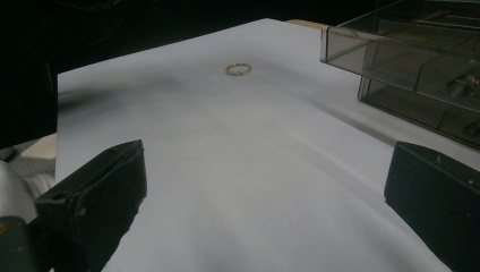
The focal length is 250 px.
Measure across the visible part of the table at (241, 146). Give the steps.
Actual size: about 39.5 cm
Edges: (58, 146), (461, 146)
Apparent size = 461 - 58 = 403 px
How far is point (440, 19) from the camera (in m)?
0.244
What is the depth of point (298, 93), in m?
0.309
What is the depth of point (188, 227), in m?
0.174
